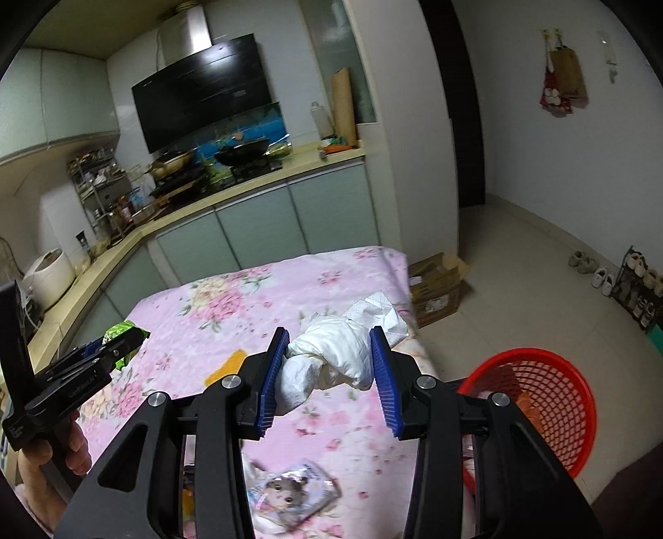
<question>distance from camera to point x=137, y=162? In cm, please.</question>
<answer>125.5 centimetres</answer>
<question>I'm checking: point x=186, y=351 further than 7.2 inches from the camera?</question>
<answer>yes</answer>
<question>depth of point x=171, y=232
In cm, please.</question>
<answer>108.6 centimetres</answer>
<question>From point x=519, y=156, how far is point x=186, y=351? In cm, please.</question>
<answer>235.2 centimetres</answer>
